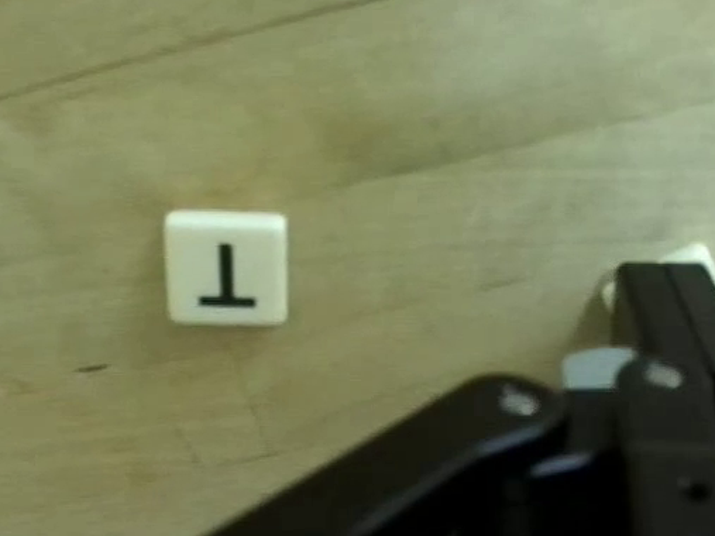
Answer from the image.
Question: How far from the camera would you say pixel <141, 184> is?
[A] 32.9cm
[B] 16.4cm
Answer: B

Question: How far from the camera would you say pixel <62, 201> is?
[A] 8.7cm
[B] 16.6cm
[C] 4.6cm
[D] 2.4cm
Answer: B

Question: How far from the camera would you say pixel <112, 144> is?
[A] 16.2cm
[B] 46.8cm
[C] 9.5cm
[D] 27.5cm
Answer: A

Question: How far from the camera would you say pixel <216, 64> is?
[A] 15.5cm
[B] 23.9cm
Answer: A

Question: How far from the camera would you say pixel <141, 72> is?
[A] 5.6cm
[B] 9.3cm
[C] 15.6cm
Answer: C

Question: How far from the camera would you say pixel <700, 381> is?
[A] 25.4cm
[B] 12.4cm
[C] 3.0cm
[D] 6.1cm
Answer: B

